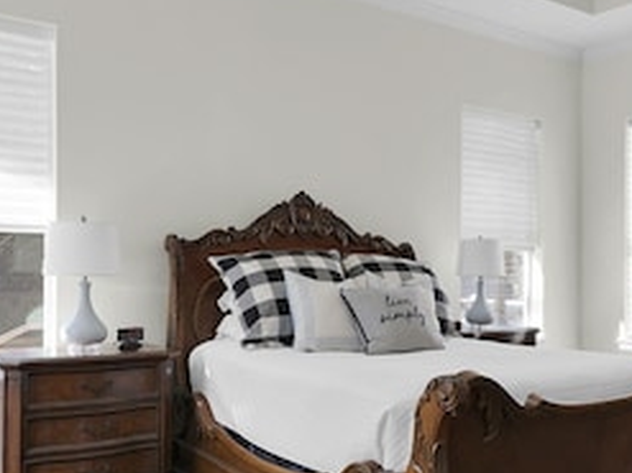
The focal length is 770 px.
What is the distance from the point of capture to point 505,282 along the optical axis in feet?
17.4

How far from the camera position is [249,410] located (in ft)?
10.7

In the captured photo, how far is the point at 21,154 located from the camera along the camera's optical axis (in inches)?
156

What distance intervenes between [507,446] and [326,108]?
288 cm

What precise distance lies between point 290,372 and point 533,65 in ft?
12.0

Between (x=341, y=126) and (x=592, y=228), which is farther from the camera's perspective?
(x=592, y=228)

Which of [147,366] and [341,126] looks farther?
[341,126]

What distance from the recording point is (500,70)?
5531mm

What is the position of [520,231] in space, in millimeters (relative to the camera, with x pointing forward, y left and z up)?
(5633, -1552, 35)

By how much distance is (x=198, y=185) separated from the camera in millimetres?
4350

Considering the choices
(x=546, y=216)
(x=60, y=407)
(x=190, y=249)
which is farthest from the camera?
(x=546, y=216)

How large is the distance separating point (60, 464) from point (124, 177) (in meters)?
1.46

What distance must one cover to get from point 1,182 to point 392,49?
2482mm

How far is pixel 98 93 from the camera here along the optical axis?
162 inches

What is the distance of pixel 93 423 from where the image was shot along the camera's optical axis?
11.6 feet

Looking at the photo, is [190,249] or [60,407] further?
[190,249]

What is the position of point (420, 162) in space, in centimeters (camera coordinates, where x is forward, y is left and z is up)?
(513, -72, 49)

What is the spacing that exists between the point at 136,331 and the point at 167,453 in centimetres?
60

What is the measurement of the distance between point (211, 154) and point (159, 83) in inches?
17.8

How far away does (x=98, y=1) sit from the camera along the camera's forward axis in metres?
4.14

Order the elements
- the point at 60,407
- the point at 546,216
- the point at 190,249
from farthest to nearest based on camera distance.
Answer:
the point at 546,216 → the point at 190,249 → the point at 60,407

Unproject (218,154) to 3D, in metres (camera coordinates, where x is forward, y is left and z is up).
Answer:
(4.41, 0.51, 0.45)

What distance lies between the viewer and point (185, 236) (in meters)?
4.32
